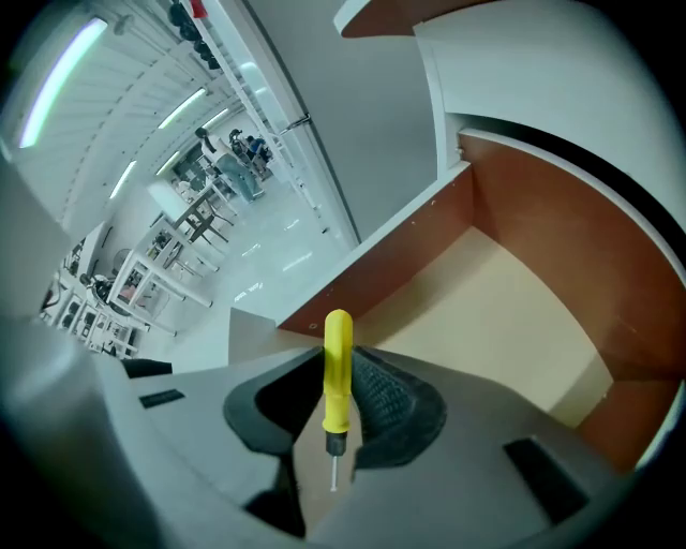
Find the distance between the surface at column 478, row 310 and the camera. Answer in a sentence. The camera's distance to the surface at column 478, row 310 comes out to 0.149 meters.
Determine whether the surface at column 318, row 359 is positioned at a distance of less than 0.063 meters from the camera. no
Which is the more distant of the surface at column 294, row 265 and the yellow-handled screwdriver? Answer in a sentence. Don't guess: give can't see it if it isn't shown. As for the surface at column 294, row 265 and the yellow-handled screwdriver, the farther away is the surface at column 294, row 265.
